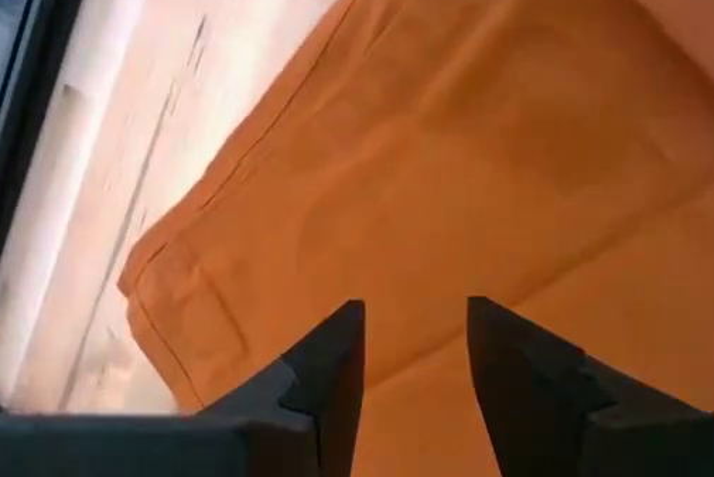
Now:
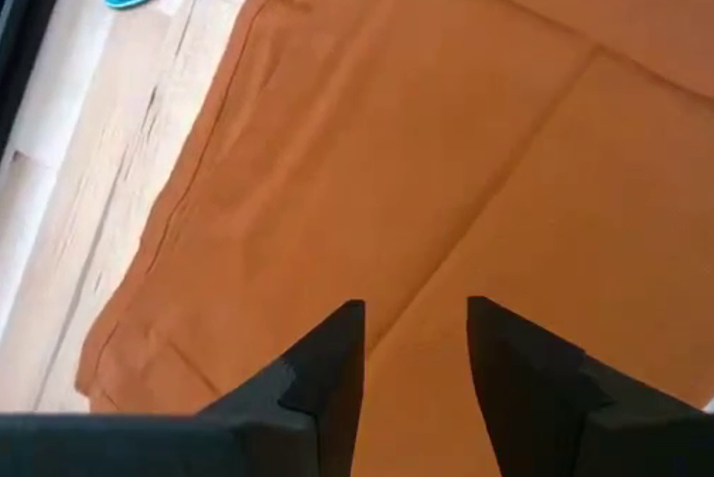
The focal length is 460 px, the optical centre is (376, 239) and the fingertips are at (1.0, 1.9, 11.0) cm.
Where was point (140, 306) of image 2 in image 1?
[190, 237]
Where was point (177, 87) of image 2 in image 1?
[229, 16]
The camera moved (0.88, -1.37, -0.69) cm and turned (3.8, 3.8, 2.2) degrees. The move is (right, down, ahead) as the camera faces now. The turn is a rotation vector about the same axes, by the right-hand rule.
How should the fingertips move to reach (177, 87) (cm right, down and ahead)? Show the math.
Same point in image 1: (229, 16)
Lens distortion: small
Corrected for the turn = (229, 16) rotated by (-3.8, -3.8, -2.2) degrees = (192, 54)
Shift in y = 54 − 87 = -33 px
Pixels from centre = 54 − 239 = -185 px
Depth = (focal length × move down − pixels from centre × move ahead) ÷ shift = (460 × (-1.37) − (-185) × (-0.69)) ÷ (-33) = (-630.2 − 127.65) ÷ (-33) = -757.85 ÷ (-33) = 23.0 cm
Right of the camera ≈ -10.1 cm
Down from the camera ≈ -7.7 cm
From the fingertips = (right, down, depth) − fingertips = (-10.1, -7.7, 23.0) − (1.0, 1.9, 11.0) = (-11.1, -9.6, 12.0) cm
Between the fingers? no
